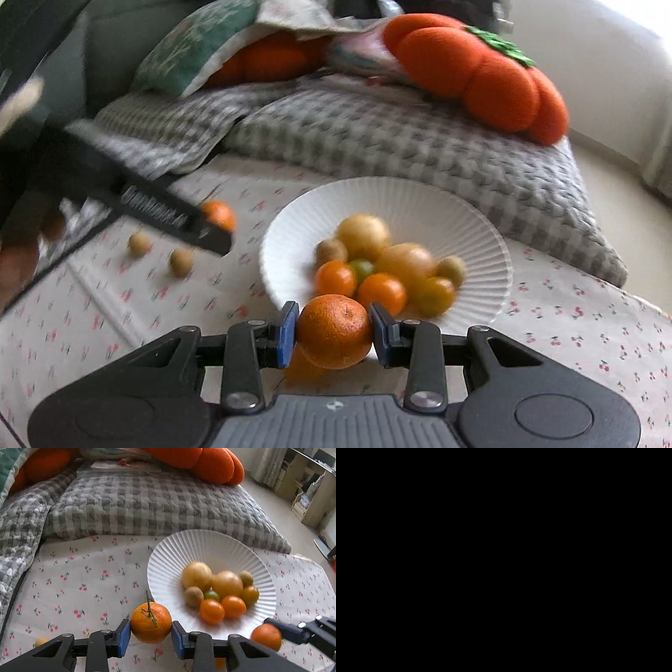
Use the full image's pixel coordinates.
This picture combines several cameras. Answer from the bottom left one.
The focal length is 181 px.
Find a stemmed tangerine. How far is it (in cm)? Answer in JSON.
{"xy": [151, 623], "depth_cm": 13.9}
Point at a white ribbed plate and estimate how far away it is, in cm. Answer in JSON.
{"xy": [203, 547], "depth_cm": 31.1}
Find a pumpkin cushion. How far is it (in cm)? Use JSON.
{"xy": [187, 449], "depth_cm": 31.5}
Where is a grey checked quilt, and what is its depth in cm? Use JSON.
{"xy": [155, 502], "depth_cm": 33.1}
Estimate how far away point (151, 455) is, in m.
0.426
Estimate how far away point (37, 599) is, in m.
0.257
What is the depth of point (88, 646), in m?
0.084
